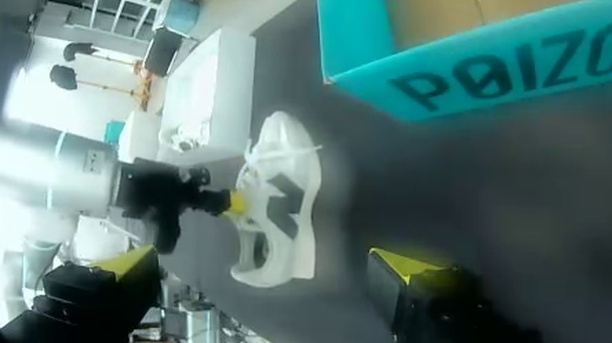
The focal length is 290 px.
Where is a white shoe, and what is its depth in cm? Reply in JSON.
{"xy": [280, 175], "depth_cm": 44.1}
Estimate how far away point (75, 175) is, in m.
0.27
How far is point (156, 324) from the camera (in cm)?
204.7
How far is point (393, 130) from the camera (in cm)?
36.0
